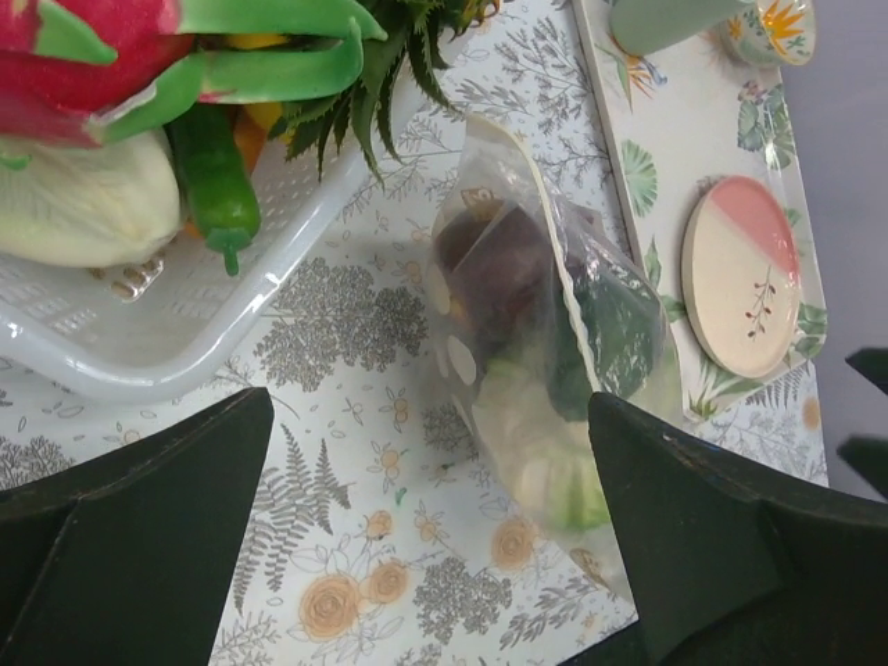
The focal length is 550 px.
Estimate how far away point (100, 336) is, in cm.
22.6
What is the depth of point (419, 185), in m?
0.392
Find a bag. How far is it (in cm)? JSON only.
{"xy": [544, 318], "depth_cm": 24.8}
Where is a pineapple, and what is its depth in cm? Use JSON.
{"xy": [414, 24], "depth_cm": 22.5}
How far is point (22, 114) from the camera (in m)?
0.162
